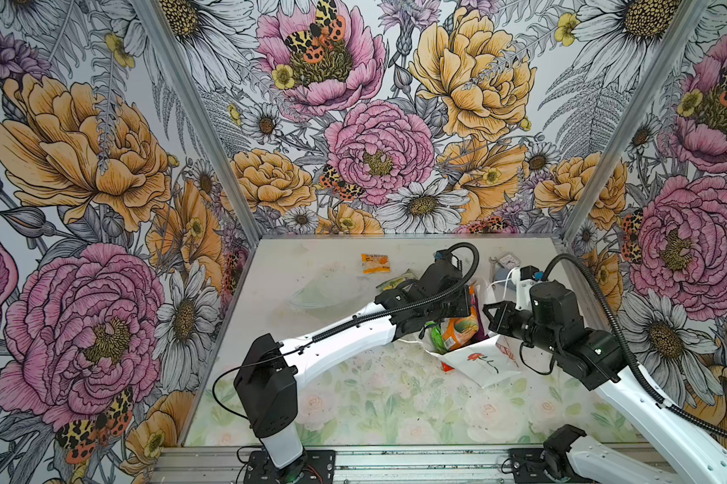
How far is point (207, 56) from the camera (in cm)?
80.1
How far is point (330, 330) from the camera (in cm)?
50.4
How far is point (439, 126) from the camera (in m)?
0.950
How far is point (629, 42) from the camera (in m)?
0.799
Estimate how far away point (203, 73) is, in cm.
82.6
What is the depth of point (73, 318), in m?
0.562
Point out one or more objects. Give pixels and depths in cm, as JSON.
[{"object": "aluminium rail frame", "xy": [471, 480], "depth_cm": 74.8}, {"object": "small orange cracker packet", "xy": [371, 263], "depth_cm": 112.2}]
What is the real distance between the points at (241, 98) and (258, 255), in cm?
50.8
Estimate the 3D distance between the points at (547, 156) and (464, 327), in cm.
65.3
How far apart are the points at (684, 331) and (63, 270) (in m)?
1.271
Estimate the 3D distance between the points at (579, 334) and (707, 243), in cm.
44.9
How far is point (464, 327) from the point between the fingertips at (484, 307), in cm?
6.7
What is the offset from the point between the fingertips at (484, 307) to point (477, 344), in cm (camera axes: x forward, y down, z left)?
-6.6, 6.8, 3.1
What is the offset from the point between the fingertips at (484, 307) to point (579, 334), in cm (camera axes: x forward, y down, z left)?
-19.6, 1.9, -10.7
